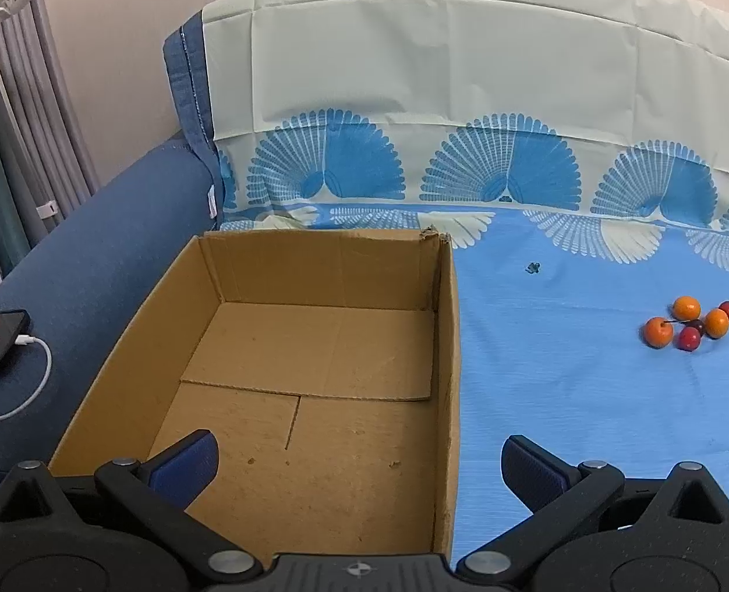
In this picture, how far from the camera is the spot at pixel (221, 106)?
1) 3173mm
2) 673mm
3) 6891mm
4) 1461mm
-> 2)
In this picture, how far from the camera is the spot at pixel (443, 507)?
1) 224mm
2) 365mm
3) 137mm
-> 1)
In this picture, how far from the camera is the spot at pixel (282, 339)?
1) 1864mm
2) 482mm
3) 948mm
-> 2)
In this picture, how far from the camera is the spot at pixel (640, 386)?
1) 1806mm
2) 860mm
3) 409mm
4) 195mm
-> 3)
